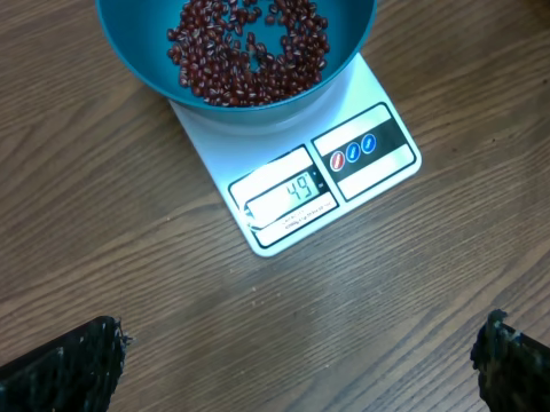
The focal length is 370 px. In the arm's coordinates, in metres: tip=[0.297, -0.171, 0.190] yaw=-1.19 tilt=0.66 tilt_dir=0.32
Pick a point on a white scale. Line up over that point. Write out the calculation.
White scale: at (321, 172)
Where the gripper would land: (292, 300)
Error right in the picture ≈ 0.021 m
Error up in the picture ≈ 0.098 m
Picture right, in the arm's axes = (cos(yaw), sin(yaw)) = (cos(-1.19), sin(-1.19)) = (0.372, -0.928)
Picture up, in the arm's axes = (-sin(yaw), cos(yaw)) = (0.928, 0.372)
Move = error right * picture right + error up * picture up = 0.021 * (0.372, -0.928) + 0.098 * (0.928, 0.372) = (0.099, 0.017) m
Goal = tip + move = (0.297, -0.171) + (0.099, 0.017) = (0.396, -0.154) m
Length of the move = sqrt(0.099^2 + 0.017^2) = 0.100 m
Lined up before the move (within 0.02 m)? 0.100 >= 0.02, so no
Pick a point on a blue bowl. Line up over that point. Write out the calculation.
Blue bowl: at (234, 52)
Where the gripper would land: (292, 300)
Error right in the picture ≈ -0.046 m
Error up in the picture ≈ 0.181 m
Picture right, in the arm's axes = (cos(yaw), sin(yaw)) = (cos(-1.19), sin(-1.19)) = (0.372, -0.928)
Picture up, in the arm's axes = (-sin(yaw), cos(yaw)) = (0.928, 0.372)
Move = error right * picture right + error up * picture up = -0.046 * (0.372, -0.928) + 0.181 * (0.928, 0.372) = (0.151, 0.110) m
Goal = tip + move = (0.297, -0.171) + (0.151, 0.110) = (0.448, -0.061) m
Length of the move = sqrt(0.151^2 + 0.110^2) = 0.187 m
Lined up before the move (within 0.02 m)? 0.187 >= 0.02, so no
